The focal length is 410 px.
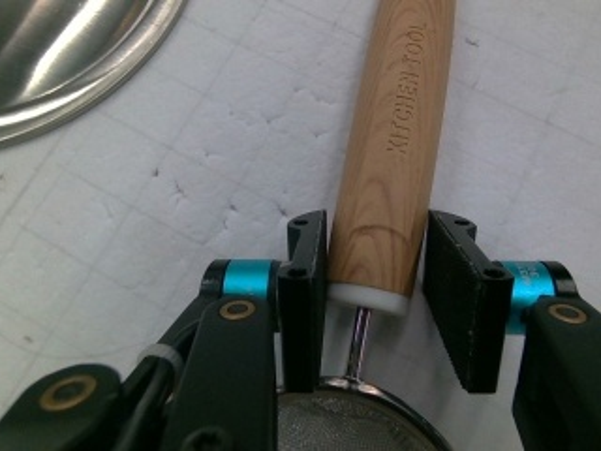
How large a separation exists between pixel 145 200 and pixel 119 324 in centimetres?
3.5

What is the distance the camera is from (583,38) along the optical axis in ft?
0.392

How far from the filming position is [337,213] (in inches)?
3.53

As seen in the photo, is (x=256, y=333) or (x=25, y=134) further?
(x=25, y=134)

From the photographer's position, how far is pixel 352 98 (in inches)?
4.79

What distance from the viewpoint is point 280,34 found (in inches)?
5.06

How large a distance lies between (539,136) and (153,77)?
11.8cm

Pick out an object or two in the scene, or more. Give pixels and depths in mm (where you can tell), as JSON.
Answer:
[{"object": "wire-mesh strainer", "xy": [354, 425]}, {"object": "wooden handle", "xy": [393, 160], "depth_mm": 86}]

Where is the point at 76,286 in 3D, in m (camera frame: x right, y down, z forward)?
(-0.061, 0.017, 0.117)

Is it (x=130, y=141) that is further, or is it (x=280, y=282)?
(x=130, y=141)

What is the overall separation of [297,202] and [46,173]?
74 millimetres

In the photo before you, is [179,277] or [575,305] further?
[179,277]

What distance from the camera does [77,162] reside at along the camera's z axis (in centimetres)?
12.5

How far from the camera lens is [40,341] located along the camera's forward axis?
0.375 ft

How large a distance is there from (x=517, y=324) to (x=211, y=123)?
0.097 meters

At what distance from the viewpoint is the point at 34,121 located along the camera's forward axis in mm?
126

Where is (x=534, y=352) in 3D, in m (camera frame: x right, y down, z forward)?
(0.037, 0.020, 0.061)

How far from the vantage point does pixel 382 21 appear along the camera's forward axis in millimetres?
103
